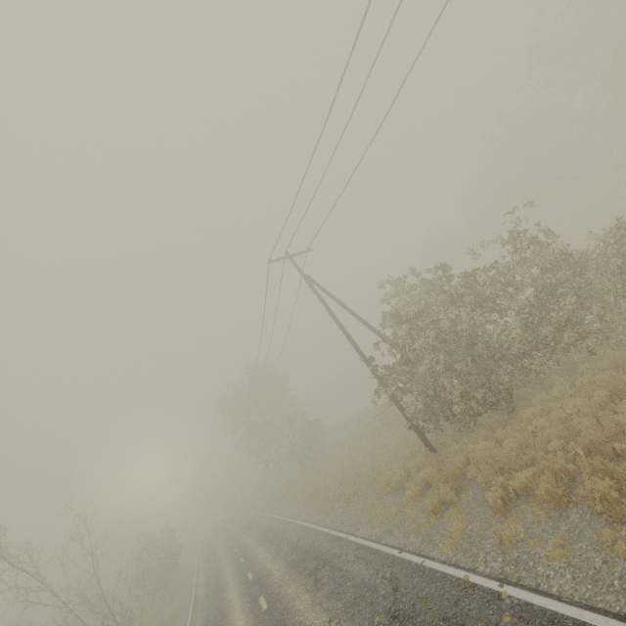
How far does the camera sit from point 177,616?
20156 mm

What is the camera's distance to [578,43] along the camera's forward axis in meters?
24.1

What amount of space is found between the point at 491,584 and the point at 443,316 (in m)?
9.28

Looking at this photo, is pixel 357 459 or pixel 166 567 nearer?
pixel 357 459

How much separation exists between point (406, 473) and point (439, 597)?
24.0ft

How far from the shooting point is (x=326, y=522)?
16.0 meters

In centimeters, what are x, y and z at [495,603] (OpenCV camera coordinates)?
(318, 508, 546)

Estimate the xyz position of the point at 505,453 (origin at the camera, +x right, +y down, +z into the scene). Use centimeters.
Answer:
(568, 414, 924)

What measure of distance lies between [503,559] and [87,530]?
20.7 meters

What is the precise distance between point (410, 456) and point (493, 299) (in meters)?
8.56

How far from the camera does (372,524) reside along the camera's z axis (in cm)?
1215

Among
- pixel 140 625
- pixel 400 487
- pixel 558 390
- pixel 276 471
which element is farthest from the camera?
pixel 276 471

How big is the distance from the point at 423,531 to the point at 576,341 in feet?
25.1

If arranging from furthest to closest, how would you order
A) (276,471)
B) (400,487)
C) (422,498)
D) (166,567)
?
(276,471), (166,567), (400,487), (422,498)

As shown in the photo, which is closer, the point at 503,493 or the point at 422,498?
the point at 503,493

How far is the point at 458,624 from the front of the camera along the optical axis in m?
5.57

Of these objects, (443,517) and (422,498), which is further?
(422,498)

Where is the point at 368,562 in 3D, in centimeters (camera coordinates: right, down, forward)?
(168, 759, 950)

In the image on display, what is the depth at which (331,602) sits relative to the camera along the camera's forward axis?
8914 millimetres
